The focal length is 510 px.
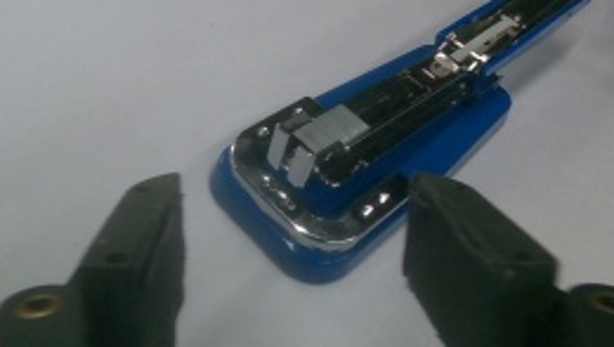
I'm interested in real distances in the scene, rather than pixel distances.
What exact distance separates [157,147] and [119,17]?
78mm

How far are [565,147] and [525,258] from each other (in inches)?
7.11

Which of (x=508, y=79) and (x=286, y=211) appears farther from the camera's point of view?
(x=508, y=79)

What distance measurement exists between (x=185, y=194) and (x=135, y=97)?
0.162 feet

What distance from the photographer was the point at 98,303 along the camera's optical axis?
69 millimetres

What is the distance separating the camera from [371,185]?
0.173m

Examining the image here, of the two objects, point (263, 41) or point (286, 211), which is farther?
point (263, 41)

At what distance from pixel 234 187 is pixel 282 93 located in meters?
0.064

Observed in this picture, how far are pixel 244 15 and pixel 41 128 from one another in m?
0.112

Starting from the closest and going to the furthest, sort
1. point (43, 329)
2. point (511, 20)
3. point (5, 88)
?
point (43, 329)
point (5, 88)
point (511, 20)

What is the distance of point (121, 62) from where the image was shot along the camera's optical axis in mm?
203

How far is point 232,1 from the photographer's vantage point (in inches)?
9.75

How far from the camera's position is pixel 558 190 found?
21.7 centimetres

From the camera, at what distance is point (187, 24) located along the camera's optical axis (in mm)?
229

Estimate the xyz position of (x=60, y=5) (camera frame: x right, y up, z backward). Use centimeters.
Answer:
(-10.9, 7.5, -21.6)

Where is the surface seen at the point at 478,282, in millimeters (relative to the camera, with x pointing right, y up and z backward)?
(25, -16, -77)

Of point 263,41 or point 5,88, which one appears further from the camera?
point 263,41

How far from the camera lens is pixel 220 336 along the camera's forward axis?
0.144 metres

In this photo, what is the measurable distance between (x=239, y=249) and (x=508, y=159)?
0.123m

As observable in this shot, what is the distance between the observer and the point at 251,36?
0.769 feet

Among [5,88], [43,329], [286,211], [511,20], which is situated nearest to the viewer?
[43,329]

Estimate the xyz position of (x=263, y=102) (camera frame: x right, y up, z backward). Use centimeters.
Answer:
(-1.8, 2.9, -20.9)

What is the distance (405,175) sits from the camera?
0.181m
